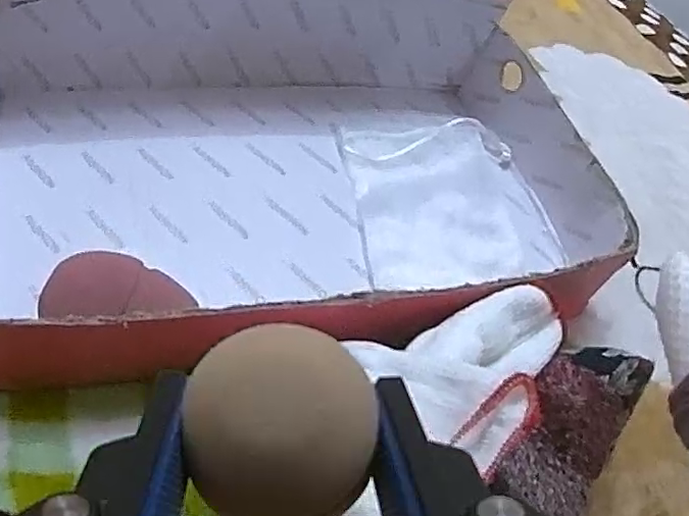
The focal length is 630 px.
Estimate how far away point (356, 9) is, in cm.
30.9
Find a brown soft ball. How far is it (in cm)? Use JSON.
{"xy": [281, 428], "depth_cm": 9.5}
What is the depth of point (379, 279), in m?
0.268
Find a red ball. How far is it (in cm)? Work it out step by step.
Location: (112, 291)
Edges: (43, 287), (178, 283)
Size in pixels = √((178 - 43)² + (287 - 283)²) = 135 px
Real size ≈ 4.6 cm
Depth = focal length × real size / size in pixels = 630 × 4.6 / 135 = 21.5 cm
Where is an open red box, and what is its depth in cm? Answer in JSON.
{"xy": [198, 172], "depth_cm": 28.5}
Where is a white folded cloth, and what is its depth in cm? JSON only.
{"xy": [449, 209], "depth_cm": 29.7}
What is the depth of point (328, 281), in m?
0.262
